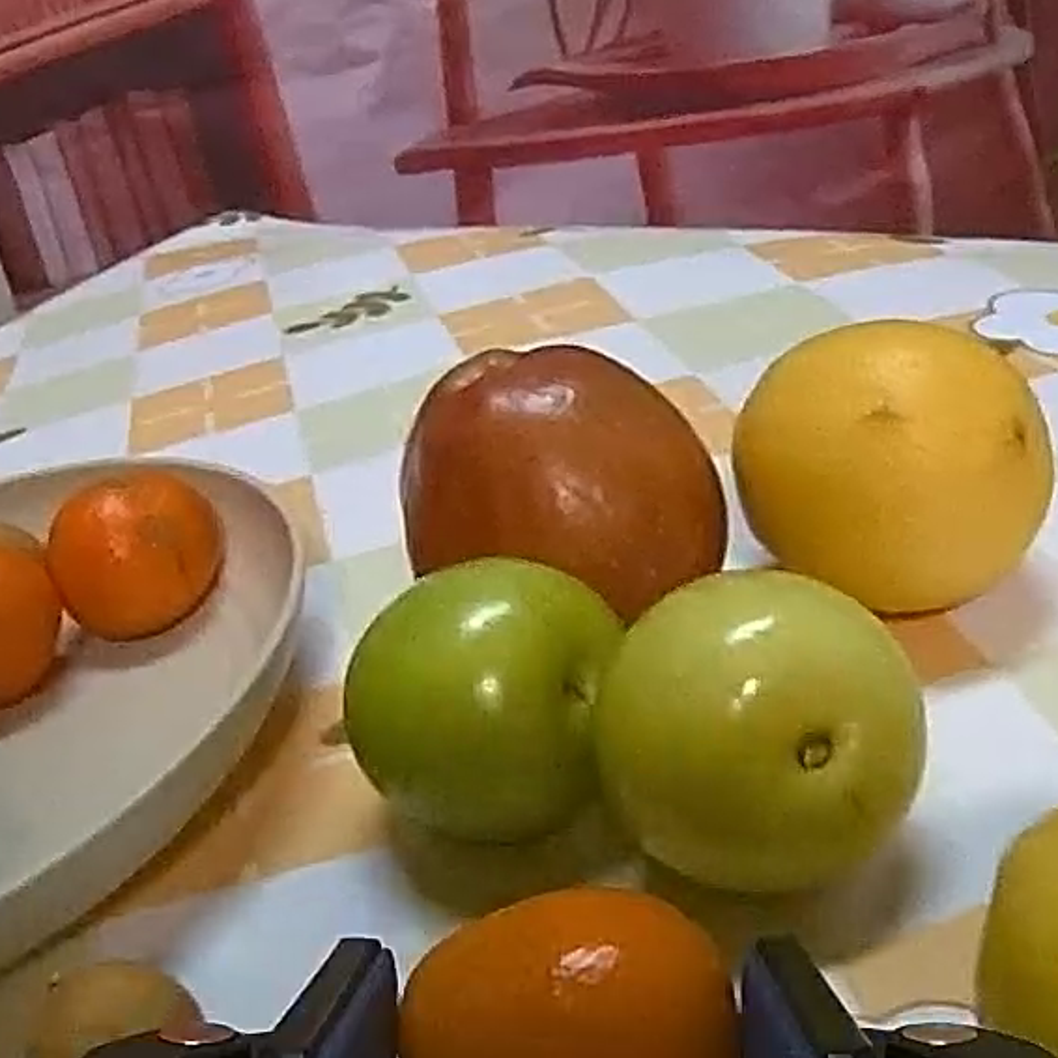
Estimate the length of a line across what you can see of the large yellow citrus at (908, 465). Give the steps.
Real size ≈ 5.8 cm
Opposite edges: (754, 389), (1037, 530)
Size in pixels = √((1037 - 754)² + (530 - 389)²) = 316 px
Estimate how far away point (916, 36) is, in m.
0.897
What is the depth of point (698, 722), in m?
0.191
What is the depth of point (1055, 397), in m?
0.338
